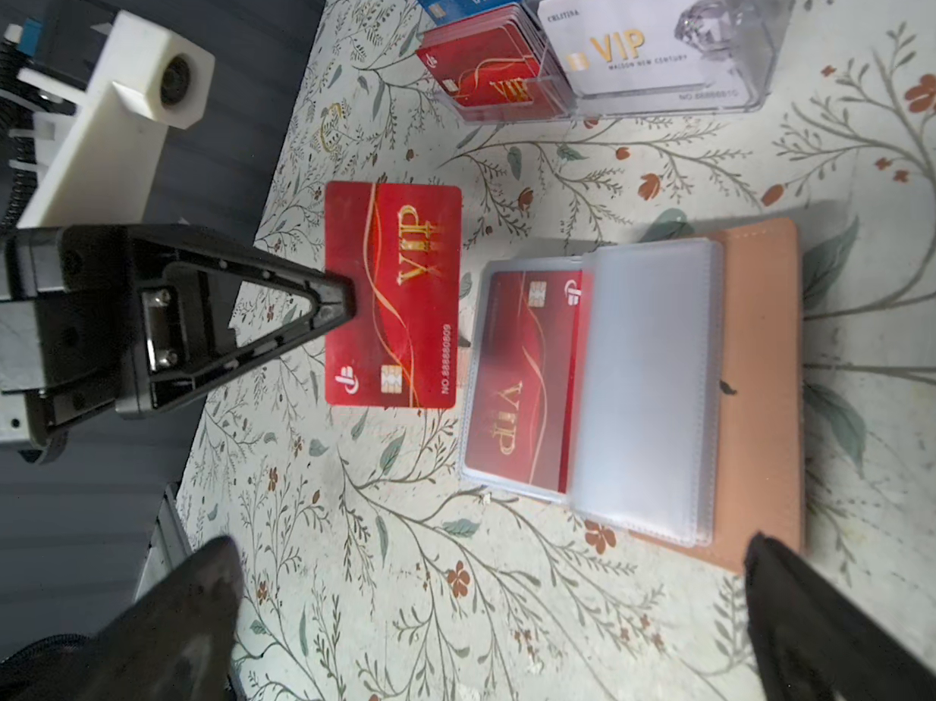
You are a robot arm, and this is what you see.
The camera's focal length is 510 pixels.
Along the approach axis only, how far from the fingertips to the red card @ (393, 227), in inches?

Approx. 4.9 in.

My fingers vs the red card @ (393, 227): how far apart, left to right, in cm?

3.7 cm left, approximately.

